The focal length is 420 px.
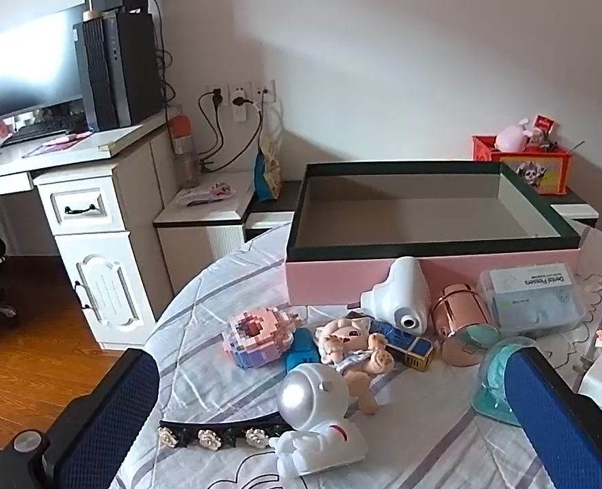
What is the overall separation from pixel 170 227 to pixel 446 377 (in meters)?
1.134

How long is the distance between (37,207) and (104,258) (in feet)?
3.117

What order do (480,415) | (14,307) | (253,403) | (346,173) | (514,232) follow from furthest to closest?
(14,307), (346,173), (514,232), (253,403), (480,415)

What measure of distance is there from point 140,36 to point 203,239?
2.329 ft

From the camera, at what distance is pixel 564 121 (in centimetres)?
135.9

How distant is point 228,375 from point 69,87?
1.462 meters

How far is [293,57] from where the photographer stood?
4.505 ft

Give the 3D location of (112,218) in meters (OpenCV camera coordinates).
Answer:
(-0.539, -0.072, 1.104)

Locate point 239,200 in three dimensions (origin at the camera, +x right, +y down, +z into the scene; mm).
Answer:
(-196, -139, 1319)

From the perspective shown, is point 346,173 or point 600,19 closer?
point 346,173

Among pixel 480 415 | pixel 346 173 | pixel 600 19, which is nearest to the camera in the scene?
pixel 480 415

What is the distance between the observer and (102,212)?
1.098 meters

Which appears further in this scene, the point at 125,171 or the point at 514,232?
the point at 125,171

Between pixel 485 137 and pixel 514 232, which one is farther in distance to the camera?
pixel 485 137

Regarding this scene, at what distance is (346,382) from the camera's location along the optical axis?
24.1cm

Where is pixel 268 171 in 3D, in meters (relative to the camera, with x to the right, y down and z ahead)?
(-0.110, -0.247, 1.398)

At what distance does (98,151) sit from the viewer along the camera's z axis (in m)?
1.022

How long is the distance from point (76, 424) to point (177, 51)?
1.565 metres

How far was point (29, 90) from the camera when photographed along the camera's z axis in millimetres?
1325

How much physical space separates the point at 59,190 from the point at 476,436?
1204 mm

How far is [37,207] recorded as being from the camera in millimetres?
1771

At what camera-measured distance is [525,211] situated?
46.2 centimetres

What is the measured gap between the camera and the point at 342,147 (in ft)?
4.946
